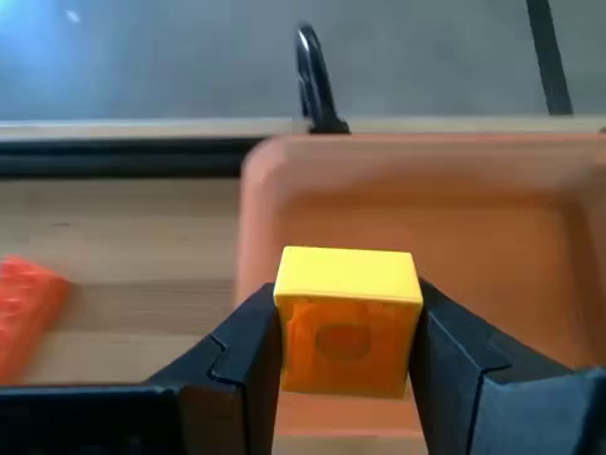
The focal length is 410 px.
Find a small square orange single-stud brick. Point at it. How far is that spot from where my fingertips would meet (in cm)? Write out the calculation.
Where the fingertips would meet: at (340, 298), depth ≈ 10.9 cm
Small square orange single-stud brick: at (349, 301), depth ≈ 8.2 cm
Ahead = object depth - fingertip depth = 8.2 - 10.9 = -2.7 cm
Right of the fingertips ≈ -0.1 cm
Down from the fingertips ≈ -0.4 cm
Straight-line distance = sqrt(ahead^2 + right^2 + down^2) = sqrt((-2.7)^2 + (-0.1)^2 + (-0.4)^2) = 2.7 cm
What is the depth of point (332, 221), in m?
0.254
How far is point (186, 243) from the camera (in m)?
0.258
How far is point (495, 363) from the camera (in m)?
0.064
